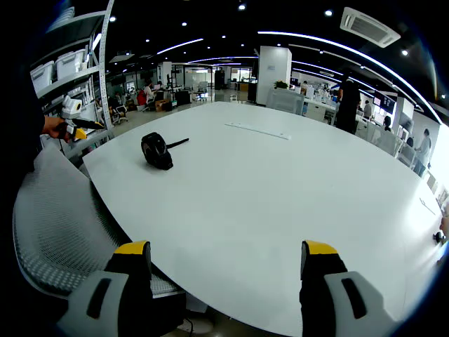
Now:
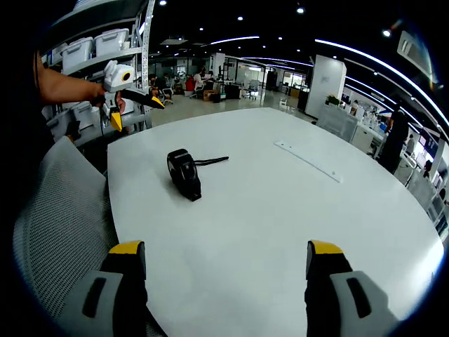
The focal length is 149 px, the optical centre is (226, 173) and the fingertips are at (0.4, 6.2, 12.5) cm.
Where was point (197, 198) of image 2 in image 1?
[170, 167]
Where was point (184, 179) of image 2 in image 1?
[158, 154]
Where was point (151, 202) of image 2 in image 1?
[133, 180]
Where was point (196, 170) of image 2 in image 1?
[165, 145]
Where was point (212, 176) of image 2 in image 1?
[178, 153]
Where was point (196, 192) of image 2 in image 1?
[169, 162]
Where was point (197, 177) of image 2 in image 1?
[167, 152]
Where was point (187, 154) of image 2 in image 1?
[158, 134]
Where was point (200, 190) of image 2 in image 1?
[171, 161]
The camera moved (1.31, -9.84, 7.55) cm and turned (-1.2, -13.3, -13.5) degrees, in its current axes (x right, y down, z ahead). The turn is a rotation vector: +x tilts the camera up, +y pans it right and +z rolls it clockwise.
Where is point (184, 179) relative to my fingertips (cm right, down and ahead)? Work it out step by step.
In image 1: (158, 154)
Lens distortion: too large to triangulate
Depth by eye ~ 28.6 cm
Right of the camera ~ -8.5 cm
Down from the camera ~ 1.2 cm
From the fingertips = (right, down, depth) - fingertips = (-8.5, 1.2, 28.6) - (0.4, 6.2, 12.5) = (-8.9, -5.0, 16.1) cm
Between the fingers? no
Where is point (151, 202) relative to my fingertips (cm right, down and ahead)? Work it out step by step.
In image 1: (133, 180)
Lens distortion: too large to triangulate
Depth by eye ~ 29.1 cm
Right of the camera ~ -16.5 cm
Down from the camera ~ 6.3 cm
From the fingertips = (right, down, depth) - fingertips = (-16.5, 6.3, 29.1) - (0.4, 6.2, 12.5) = (-16.9, 0.1, 16.6) cm
Between the fingers? no
